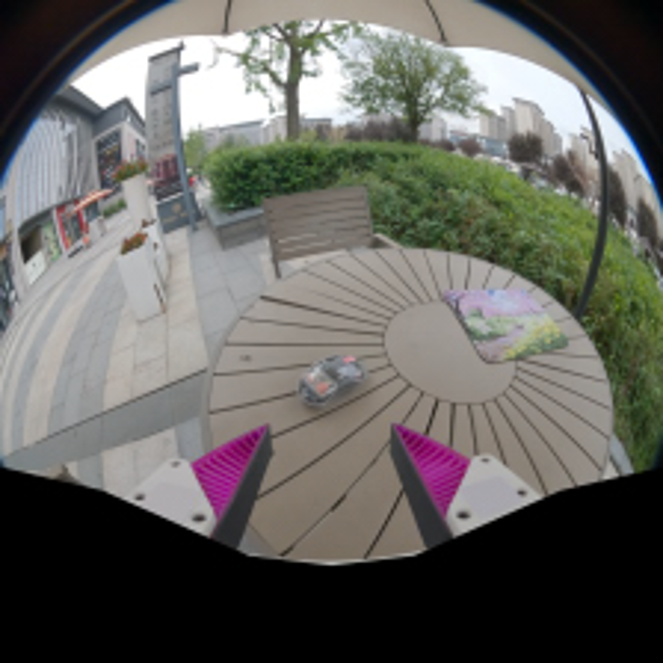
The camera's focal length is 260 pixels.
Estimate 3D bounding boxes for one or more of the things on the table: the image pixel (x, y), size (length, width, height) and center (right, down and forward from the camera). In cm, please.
clear plastic container: [327, 380]; [9.1, 5.2, 2.9]; [-0.2, 6.9, 35.8] cm

